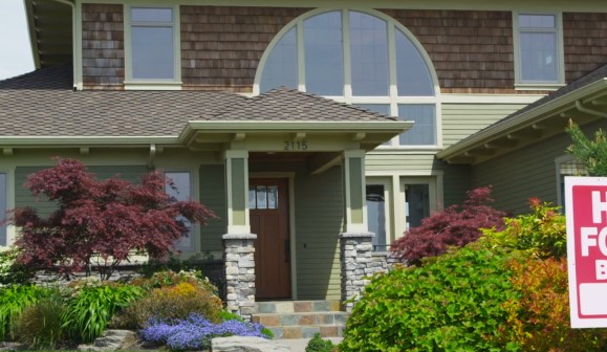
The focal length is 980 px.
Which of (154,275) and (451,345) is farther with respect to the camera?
(154,275)

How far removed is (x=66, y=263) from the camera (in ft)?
50.5

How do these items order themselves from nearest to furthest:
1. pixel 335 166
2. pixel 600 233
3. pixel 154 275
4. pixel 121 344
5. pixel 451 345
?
pixel 600 233, pixel 451 345, pixel 121 344, pixel 154 275, pixel 335 166

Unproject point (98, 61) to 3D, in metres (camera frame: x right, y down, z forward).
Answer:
(-3.94, -2.20, 18.92)

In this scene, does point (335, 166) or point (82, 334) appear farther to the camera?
point (335, 166)

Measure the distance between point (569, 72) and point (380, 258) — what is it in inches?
232

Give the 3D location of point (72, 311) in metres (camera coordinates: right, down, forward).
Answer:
(-3.17, 1.86, 13.52)

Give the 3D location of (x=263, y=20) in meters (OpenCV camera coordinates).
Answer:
(-0.78, -3.06, 19.34)

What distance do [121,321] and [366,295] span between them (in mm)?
8310

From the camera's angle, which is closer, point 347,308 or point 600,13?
point 347,308

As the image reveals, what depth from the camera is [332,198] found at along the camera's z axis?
1859 centimetres

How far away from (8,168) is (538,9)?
35.8 ft

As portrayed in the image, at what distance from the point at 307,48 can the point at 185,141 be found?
4.14 metres

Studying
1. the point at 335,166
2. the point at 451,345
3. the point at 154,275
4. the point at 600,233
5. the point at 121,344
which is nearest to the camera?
the point at 600,233

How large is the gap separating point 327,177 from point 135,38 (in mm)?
4588

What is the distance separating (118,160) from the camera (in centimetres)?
1735

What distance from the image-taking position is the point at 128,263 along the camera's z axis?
654 inches

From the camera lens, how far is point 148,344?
13.1 meters

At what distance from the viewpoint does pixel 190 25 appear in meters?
19.1

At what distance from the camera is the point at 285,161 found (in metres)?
18.5

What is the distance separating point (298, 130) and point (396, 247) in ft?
9.40

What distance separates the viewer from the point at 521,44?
20097 millimetres

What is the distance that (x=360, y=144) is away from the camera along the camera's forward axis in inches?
637
